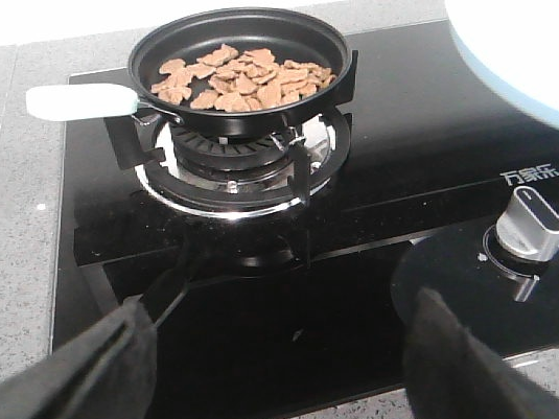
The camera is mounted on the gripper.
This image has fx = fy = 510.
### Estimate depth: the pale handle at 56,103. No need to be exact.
Roughly 29 centimetres from the viewpoint.

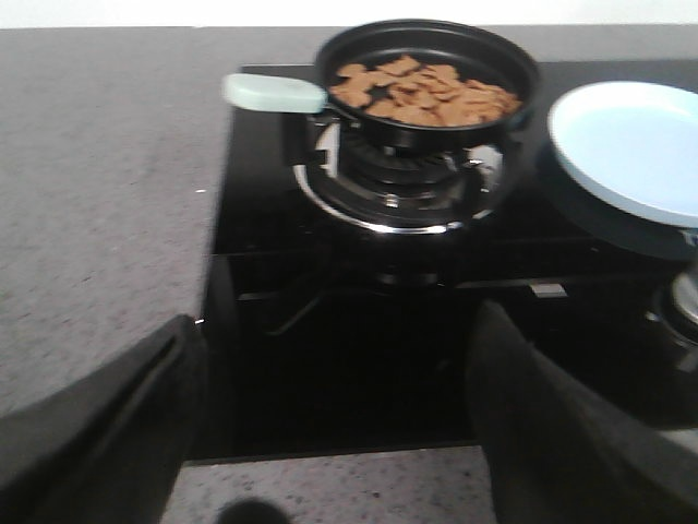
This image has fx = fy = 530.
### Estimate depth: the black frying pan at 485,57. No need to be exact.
Roughly 43 centimetres from the viewpoint.

